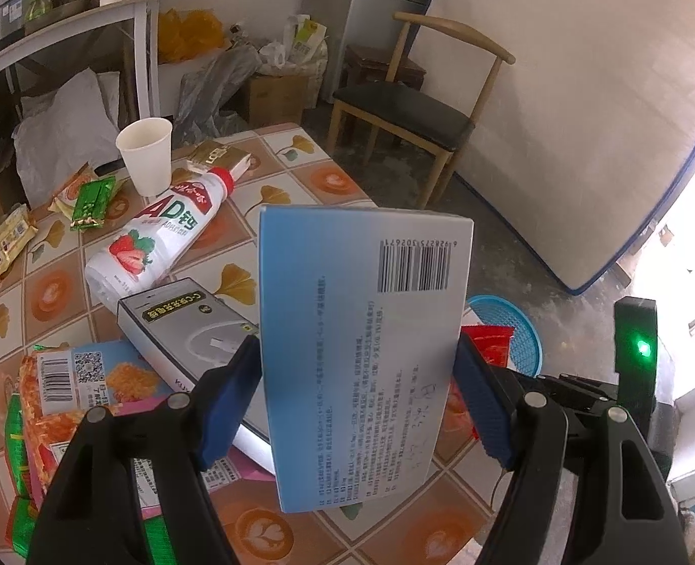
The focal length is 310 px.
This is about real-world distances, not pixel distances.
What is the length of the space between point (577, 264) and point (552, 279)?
0.447ft

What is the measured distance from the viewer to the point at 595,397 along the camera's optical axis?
17.1 cm

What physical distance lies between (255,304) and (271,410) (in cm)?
19.3

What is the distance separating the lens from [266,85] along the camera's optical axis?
3.805ft

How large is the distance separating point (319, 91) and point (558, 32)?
1351 millimetres

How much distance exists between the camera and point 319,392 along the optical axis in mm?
101

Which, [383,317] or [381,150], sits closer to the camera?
[383,317]

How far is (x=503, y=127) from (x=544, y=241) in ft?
1.75

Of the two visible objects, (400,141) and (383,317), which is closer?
(383,317)

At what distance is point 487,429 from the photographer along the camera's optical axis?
0.08 m

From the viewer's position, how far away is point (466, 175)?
1.37 meters

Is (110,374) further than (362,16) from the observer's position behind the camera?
No

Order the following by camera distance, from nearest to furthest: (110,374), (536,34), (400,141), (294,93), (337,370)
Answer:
(337,370) → (110,374) → (536,34) → (294,93) → (400,141)

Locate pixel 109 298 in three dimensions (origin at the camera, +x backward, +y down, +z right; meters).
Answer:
(-0.207, 0.017, -0.202)

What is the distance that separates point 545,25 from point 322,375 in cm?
148.0

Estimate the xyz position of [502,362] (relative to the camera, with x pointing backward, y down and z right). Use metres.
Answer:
(-0.239, 0.072, 0.133)

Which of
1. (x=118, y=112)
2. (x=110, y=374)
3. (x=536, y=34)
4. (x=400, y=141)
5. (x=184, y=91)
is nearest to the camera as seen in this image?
(x=110, y=374)

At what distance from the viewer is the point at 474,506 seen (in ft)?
0.64

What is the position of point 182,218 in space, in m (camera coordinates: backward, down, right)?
(-0.259, -0.058, -0.156)

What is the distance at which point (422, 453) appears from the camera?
0.12m

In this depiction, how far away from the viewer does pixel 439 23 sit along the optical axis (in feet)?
2.44

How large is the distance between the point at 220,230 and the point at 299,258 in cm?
27.3

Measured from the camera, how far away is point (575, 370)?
0.87m
